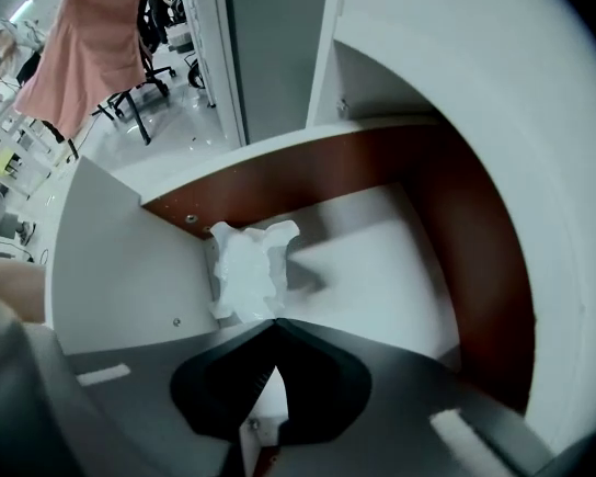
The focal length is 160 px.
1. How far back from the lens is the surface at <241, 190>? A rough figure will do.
127 millimeters
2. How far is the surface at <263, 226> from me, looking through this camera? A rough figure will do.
189 millimeters
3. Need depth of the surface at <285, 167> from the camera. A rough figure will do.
121 millimeters
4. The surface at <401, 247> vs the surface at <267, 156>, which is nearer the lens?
the surface at <267, 156>
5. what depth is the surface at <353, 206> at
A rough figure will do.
198 millimeters
